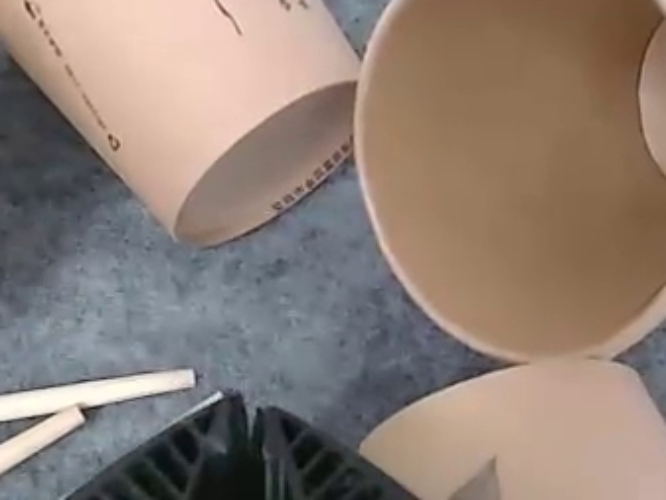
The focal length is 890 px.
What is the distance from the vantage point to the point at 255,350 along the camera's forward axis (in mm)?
195

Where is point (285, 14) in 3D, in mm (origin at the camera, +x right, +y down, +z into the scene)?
(-9, -45, 174)

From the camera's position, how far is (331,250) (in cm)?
20.7

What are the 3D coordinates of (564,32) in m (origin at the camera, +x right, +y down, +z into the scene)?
(0.047, -0.044, 0.185)

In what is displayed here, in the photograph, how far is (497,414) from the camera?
133 mm

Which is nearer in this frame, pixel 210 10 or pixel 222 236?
pixel 210 10

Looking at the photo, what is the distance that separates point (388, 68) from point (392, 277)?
0.184ft

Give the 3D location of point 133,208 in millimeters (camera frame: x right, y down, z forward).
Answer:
(-47, -10, 211)

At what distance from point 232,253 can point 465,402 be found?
85 millimetres

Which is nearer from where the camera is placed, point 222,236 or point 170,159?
point 170,159

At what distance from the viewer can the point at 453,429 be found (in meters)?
0.135

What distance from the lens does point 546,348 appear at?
0.502 feet

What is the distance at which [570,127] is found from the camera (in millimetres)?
198

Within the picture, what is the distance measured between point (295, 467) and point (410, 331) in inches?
3.37

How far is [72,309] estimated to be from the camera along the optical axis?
0.650ft

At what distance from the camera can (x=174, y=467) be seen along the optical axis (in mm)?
114

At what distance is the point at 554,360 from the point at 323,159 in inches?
3.26

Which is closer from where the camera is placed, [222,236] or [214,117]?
[214,117]

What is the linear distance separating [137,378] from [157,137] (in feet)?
0.178

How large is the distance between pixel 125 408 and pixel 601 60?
0.128 meters

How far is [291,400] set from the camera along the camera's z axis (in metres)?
0.189
